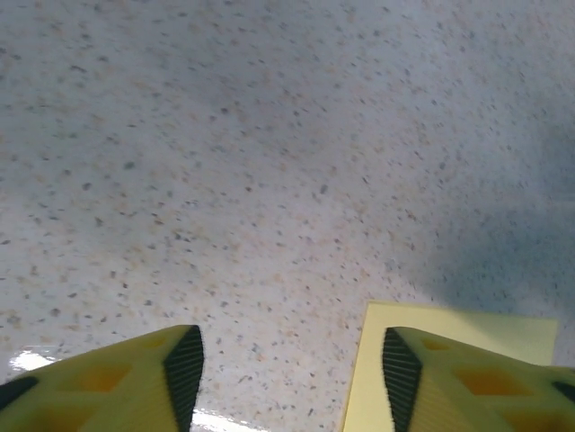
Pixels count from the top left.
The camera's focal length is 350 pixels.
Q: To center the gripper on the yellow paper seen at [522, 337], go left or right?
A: right
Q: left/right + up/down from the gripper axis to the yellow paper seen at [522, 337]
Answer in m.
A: right by 0.175, then down by 0.130
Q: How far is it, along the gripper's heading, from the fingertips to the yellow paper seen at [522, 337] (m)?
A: 0.128
